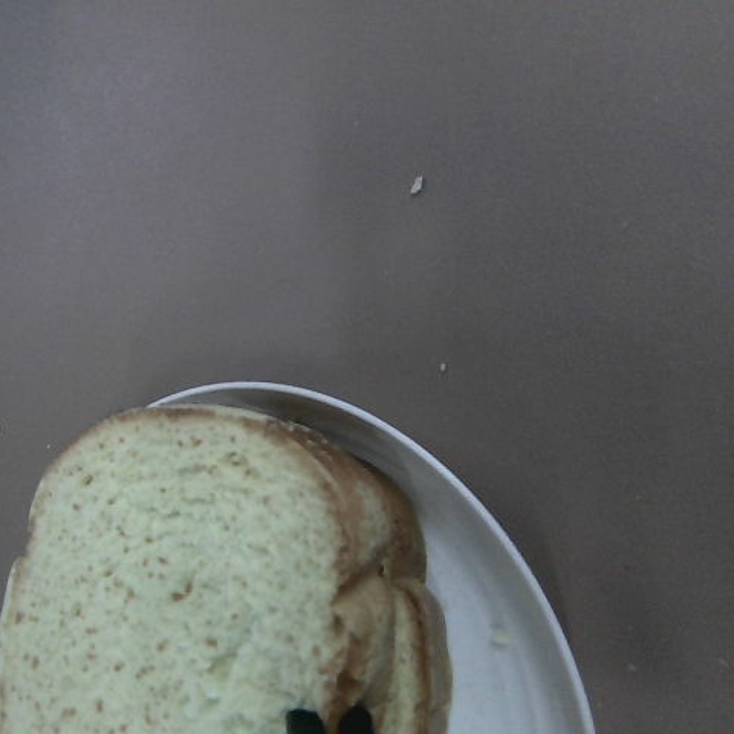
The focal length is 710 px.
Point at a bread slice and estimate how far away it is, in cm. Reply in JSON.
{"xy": [220, 574], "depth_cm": 15.0}
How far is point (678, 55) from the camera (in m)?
0.191
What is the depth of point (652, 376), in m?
0.186
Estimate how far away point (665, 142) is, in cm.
19.0
